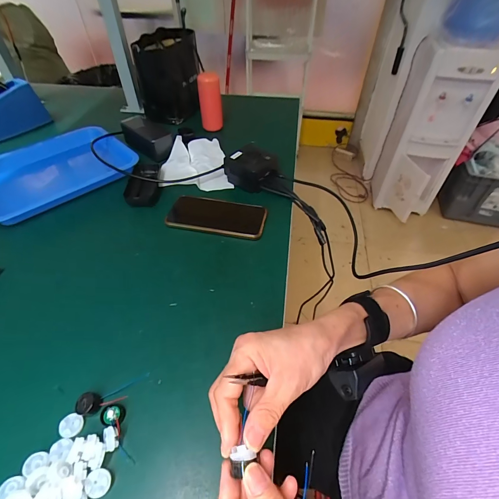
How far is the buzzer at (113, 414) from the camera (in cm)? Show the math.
Endpoints: (100, 414), (126, 414)
True span ~ 2.7 cm
Apparent span = 126 - 100 = 26 px
Focal length ~ 290 px
Depth = focal length * true span / apparent span = 290 * 2.7 / 26 = 30.1 cm
